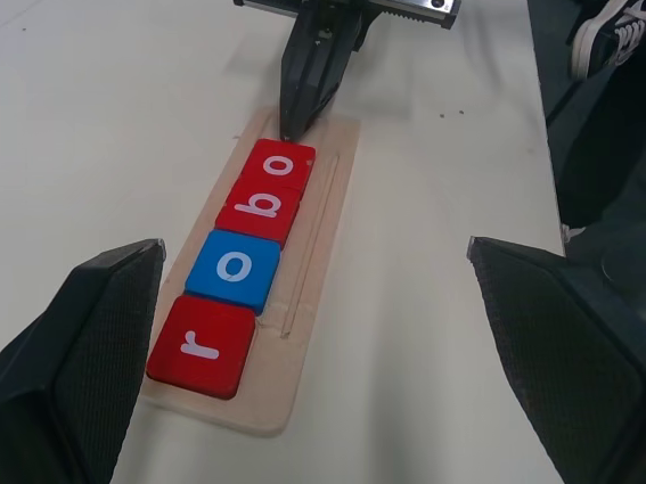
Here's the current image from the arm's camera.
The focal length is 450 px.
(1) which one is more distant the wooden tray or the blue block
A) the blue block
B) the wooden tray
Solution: A
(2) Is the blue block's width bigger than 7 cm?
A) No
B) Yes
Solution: A
